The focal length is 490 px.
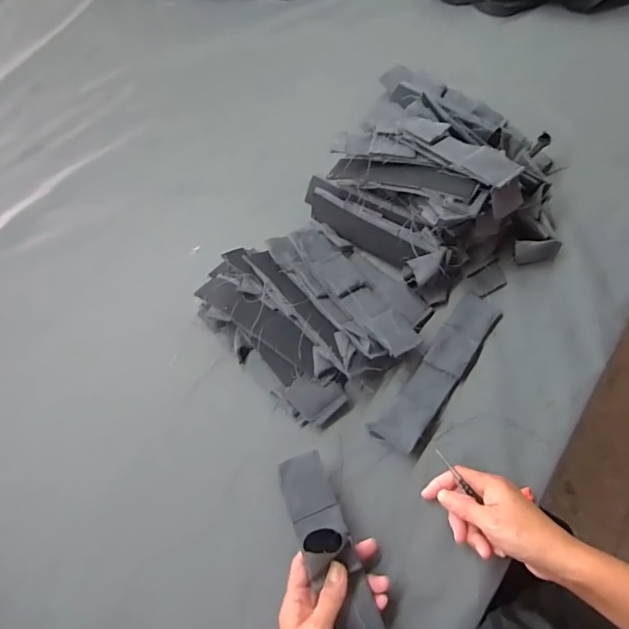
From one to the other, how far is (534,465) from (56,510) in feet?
1.702

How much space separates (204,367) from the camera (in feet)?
1.922

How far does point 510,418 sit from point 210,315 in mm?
350

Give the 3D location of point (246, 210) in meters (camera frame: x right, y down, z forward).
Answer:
(-0.093, -0.148, 0.686)

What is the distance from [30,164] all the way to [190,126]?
24.6 centimetres

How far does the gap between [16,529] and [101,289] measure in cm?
28.1

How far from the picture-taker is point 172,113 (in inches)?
30.98

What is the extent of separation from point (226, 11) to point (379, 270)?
61.7 centimetres

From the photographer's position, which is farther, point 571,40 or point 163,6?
point 163,6

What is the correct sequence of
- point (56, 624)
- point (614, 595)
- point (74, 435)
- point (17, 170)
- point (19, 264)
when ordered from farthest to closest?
point (17, 170) > point (19, 264) > point (74, 435) > point (56, 624) > point (614, 595)

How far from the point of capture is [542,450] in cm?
48.9

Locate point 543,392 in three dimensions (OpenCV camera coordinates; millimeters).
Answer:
(250, 85, 514)

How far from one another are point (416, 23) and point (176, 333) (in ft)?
2.357

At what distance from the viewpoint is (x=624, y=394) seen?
1188mm

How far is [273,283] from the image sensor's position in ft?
1.832

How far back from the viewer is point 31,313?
63.4 cm

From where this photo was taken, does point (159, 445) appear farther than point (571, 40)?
No

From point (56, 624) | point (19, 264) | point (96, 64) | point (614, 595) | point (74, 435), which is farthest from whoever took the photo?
point (96, 64)

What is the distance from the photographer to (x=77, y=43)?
89.6 cm

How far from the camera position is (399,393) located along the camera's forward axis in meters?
0.528

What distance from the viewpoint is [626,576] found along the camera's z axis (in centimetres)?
36.3

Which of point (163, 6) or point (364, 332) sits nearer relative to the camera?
point (364, 332)

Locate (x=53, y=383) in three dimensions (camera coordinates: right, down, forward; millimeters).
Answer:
(-310, 81, 610)
